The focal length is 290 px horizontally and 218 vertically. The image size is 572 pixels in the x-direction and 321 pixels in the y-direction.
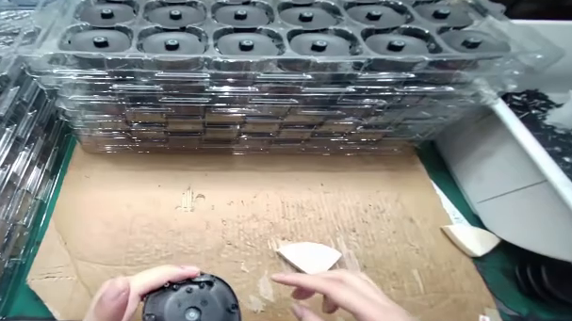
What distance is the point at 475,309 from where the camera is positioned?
0.384 metres

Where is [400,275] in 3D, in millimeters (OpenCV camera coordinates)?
(122, 175, 381)

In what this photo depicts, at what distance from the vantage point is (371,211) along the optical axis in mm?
426

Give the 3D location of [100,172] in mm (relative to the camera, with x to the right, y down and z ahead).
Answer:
(-248, 20, 344)

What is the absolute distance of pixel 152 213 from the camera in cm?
33.1

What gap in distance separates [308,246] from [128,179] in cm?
25.2

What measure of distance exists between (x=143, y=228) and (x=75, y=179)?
133 millimetres

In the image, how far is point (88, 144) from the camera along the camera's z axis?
0.344m

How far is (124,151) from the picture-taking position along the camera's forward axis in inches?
14.50

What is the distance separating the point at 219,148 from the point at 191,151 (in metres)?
0.041

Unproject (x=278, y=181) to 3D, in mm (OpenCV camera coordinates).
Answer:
(-13, 39, 414)

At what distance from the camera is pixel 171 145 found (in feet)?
1.249

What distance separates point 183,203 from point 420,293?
0.296 meters

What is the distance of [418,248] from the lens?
0.410m

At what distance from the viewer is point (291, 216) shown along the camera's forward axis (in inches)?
15.19

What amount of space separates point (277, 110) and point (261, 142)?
82 millimetres

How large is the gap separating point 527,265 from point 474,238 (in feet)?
0.168

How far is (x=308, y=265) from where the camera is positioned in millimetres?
339
